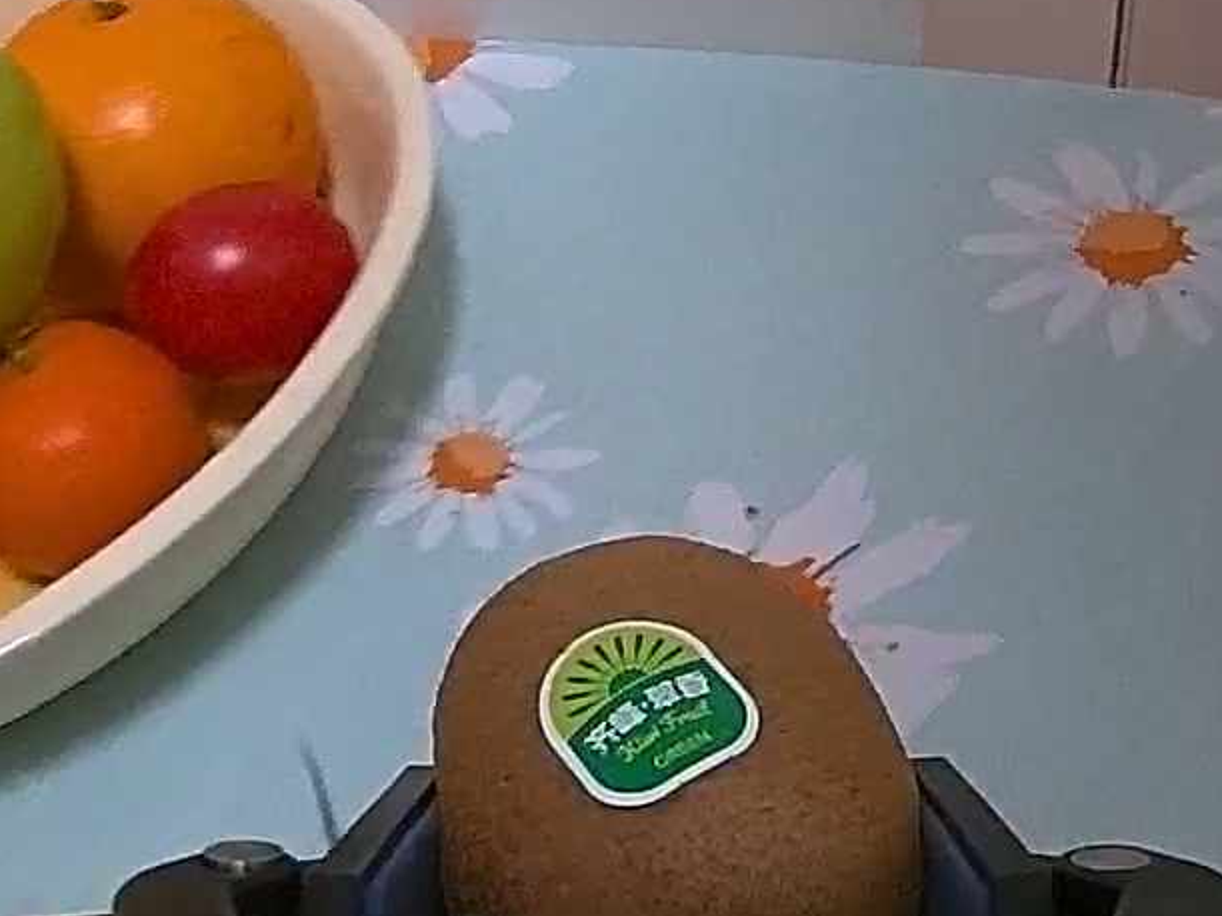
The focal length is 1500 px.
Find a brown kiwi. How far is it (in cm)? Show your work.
Pixel: (677, 803)
Edge pixels: (444, 835), (916, 789)
Apparent span = √((916 - 444)² + (835 - 789)²) = 474 px
True span ≈ 4.2 cm
Distance from the camera = focal length · true span / apparent span = 1500 · 4.2 / 474 = 13.3 cm
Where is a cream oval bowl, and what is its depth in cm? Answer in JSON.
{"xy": [303, 455], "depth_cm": 19.8}
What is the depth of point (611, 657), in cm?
13.5
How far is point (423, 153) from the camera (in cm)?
22.2
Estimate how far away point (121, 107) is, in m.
0.22
